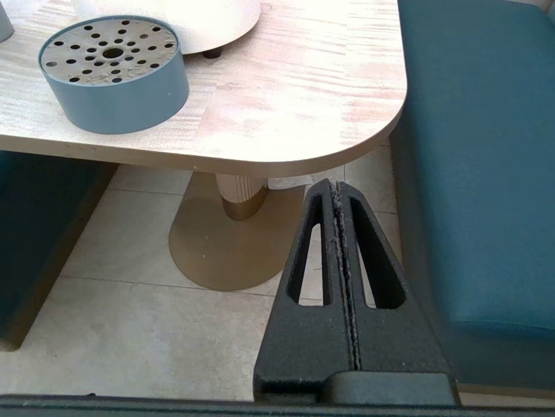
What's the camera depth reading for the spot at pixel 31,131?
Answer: Estimated at 34.4 centimetres.
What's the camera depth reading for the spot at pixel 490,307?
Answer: Estimated at 53.0 centimetres.
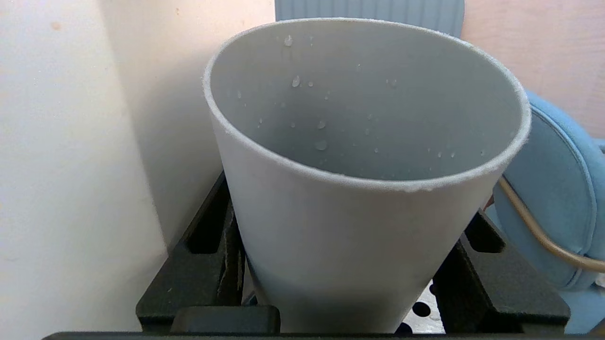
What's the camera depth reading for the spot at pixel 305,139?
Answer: Estimated at 11.2 centimetres.
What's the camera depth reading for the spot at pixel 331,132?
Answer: Estimated at 11.0 centimetres.
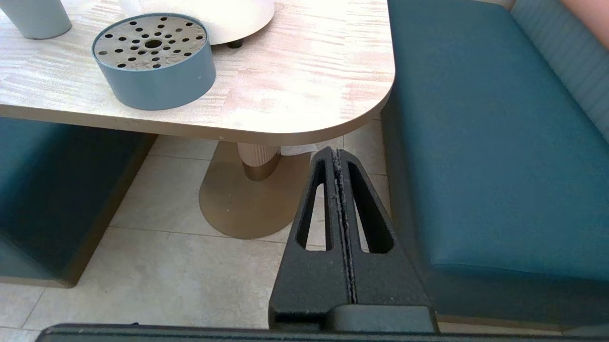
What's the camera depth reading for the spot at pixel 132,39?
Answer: Estimated at 32.1 centimetres.
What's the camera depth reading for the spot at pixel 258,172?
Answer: Estimated at 113.3 centimetres.
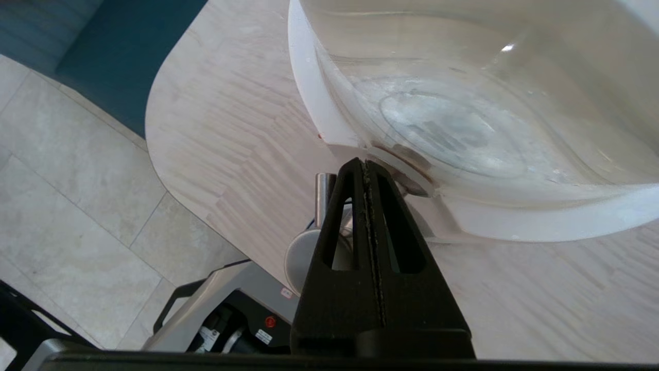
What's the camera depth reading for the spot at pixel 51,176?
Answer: Estimated at 144.7 centimetres.
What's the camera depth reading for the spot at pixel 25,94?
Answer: Estimated at 155.8 centimetres.
